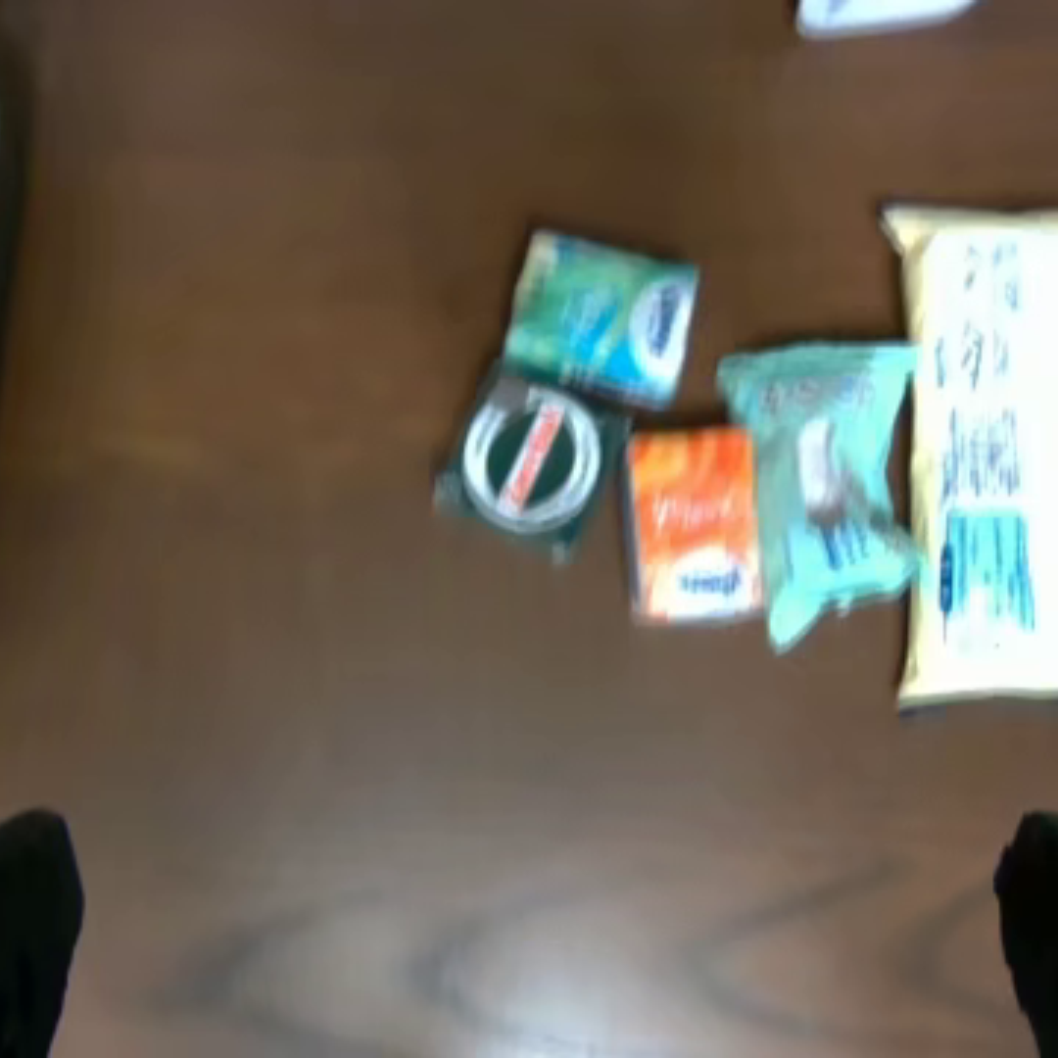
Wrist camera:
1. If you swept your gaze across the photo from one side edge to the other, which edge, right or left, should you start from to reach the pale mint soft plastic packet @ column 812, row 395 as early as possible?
right
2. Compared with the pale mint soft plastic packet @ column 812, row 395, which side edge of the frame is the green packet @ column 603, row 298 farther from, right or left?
right
